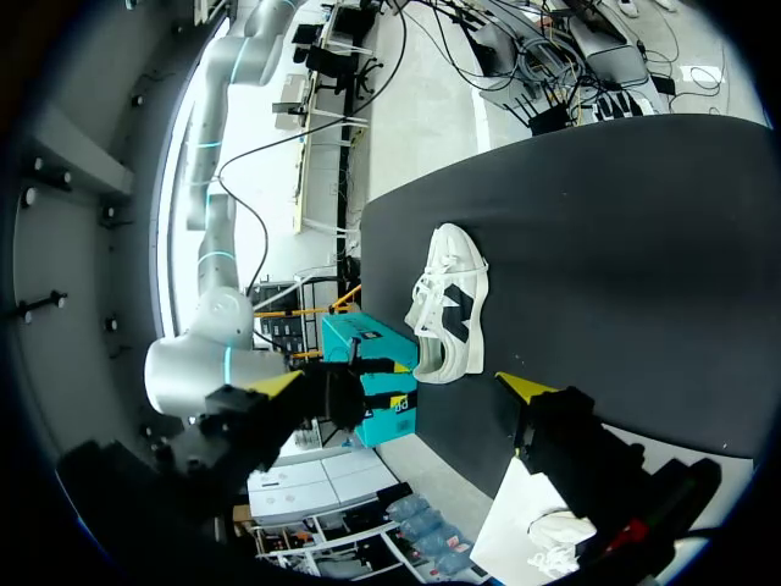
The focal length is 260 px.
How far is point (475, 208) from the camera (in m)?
0.438
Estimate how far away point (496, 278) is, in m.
0.411
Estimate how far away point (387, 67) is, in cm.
217.2
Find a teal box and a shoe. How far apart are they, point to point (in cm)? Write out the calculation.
Teal box: pixel (381, 342), depth ≈ 64.8 cm
Shoe: pixel (452, 289), depth ≈ 42.2 cm
Offset in the image plane ≈ 19.0 cm
Depth offset = 64.8 - 42.2 = 22.6 cm
Straight-line distance = √(offset in the image plane² + depth offset²) = √(19.0² + 22.6²) = 29.5 cm
